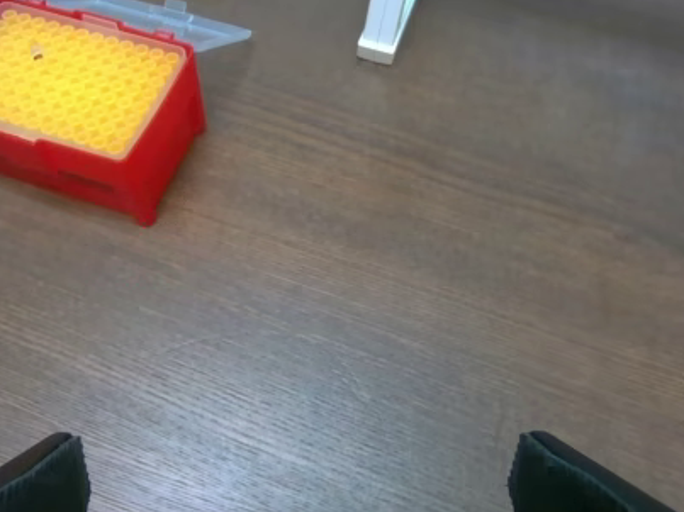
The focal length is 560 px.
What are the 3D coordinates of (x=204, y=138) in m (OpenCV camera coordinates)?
(-0.086, -0.073, 0.342)

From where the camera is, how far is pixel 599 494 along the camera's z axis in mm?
76

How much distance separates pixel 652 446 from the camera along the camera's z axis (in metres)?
0.280

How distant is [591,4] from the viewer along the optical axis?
42.8 centimetres

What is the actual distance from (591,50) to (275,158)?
0.789 ft

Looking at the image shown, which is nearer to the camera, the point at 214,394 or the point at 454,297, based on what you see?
the point at 214,394

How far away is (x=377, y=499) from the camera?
25.6 centimetres

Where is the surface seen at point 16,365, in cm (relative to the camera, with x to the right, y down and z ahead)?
(-16.5, 5.5, 26.6)

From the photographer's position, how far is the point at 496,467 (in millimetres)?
268

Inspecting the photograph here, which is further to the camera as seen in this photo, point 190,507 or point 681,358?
point 681,358

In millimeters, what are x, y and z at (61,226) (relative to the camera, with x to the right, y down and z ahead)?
(-160, -17, 305)

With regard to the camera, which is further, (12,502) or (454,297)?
(454,297)

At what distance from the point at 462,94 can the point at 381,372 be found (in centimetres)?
20.0

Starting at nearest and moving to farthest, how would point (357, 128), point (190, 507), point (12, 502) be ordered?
point (12, 502) < point (190, 507) < point (357, 128)

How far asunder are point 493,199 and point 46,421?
0.272m

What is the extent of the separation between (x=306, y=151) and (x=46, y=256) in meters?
0.163

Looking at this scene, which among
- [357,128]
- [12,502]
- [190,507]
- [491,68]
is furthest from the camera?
[491,68]

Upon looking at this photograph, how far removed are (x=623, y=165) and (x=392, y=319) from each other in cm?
18.4

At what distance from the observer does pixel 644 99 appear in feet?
1.273

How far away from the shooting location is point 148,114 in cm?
27.3

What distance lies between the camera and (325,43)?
389 millimetres

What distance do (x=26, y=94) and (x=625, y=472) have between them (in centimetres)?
35.1

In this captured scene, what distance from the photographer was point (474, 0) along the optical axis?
421mm
